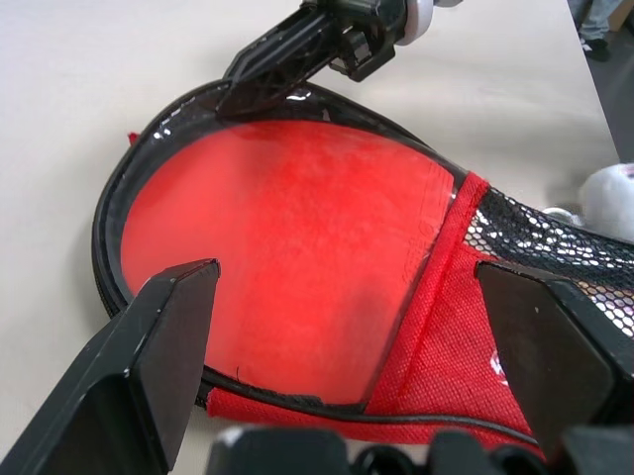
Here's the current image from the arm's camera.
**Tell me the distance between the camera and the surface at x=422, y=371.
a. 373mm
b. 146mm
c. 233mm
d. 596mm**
b

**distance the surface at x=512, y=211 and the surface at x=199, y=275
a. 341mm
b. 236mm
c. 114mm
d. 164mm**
d

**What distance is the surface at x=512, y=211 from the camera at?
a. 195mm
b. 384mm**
a

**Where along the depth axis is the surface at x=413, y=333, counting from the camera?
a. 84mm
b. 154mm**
b

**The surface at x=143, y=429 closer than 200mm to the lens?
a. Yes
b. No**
a

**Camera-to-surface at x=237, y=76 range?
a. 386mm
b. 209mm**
b

